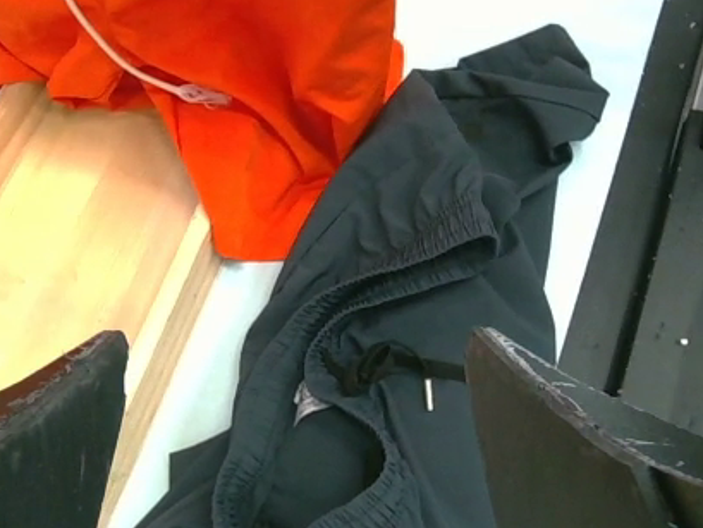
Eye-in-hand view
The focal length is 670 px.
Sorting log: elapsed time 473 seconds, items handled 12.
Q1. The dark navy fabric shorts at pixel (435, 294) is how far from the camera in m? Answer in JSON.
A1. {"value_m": 0.469}

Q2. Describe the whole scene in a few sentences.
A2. A dark garment with a gathered elastic waistband and a drawstring lies on a white surface, next to a bright orange piece of fabric with a pale cord. A light wooden surface is on the left and a dark panel is on the right. Two worn, dark gripper fingers reach in from the lower edges.

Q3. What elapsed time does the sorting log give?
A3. 473 seconds

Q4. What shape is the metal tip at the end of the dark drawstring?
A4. It is a thin, straight cylinder.

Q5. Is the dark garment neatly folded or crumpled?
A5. Crumpled

